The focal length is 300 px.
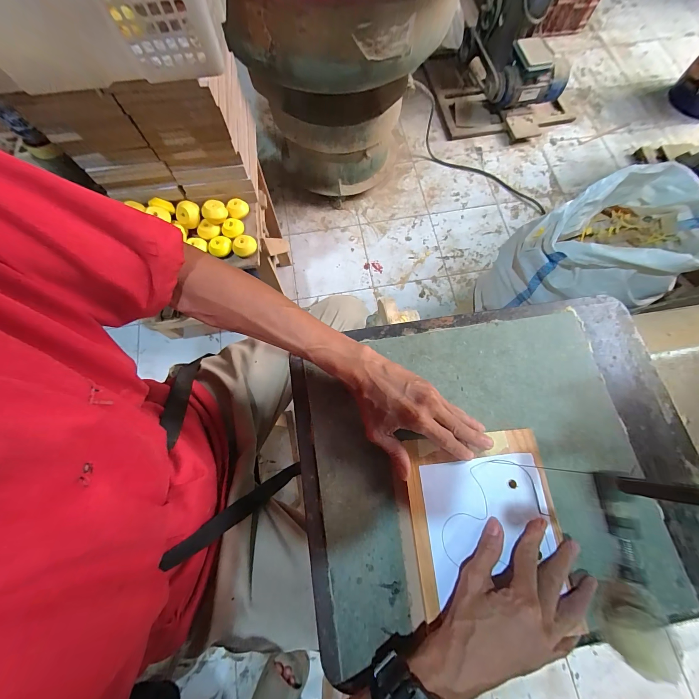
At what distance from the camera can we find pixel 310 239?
1.255 metres

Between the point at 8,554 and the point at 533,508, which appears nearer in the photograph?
the point at 8,554

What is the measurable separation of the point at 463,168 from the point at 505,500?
1463 millimetres

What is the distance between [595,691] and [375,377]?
1.228 m

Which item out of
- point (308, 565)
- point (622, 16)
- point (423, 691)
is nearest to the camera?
point (423, 691)

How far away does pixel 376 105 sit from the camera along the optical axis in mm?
902

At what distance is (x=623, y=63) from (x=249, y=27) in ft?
6.678

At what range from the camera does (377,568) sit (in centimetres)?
31.5

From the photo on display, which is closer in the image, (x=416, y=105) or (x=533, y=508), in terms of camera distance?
(x=533, y=508)

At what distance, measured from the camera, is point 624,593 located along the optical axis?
0.312 meters

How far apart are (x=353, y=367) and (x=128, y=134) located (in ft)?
1.873

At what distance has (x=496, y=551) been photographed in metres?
0.288

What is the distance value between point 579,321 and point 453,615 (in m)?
0.378

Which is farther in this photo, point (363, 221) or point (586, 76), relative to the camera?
point (586, 76)

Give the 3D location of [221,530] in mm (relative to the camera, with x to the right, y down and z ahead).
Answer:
(-161, 229, 380)

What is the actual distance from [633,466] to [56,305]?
573 millimetres

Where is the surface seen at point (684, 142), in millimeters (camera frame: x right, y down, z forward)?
(1515, -934, 1360)

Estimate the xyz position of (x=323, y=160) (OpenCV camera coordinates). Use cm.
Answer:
(-10.2, -73.0, 116.3)

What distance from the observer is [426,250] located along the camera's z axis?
123.3 centimetres

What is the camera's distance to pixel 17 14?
0.344 m

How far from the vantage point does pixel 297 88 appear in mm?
819

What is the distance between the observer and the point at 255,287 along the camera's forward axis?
31.9cm

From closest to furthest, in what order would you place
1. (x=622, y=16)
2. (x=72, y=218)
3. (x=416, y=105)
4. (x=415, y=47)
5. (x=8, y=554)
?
(x=8, y=554) < (x=72, y=218) < (x=415, y=47) < (x=416, y=105) < (x=622, y=16)
